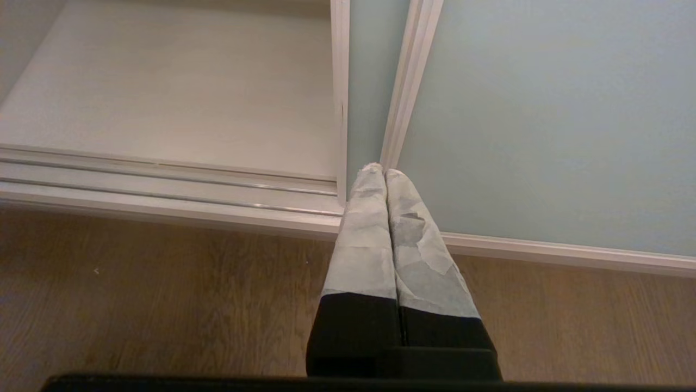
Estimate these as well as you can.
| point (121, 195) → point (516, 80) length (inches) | 27.8 |
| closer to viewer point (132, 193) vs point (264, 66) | point (132, 193) |
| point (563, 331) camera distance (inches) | 26.8 |
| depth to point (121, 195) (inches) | 26.6 |
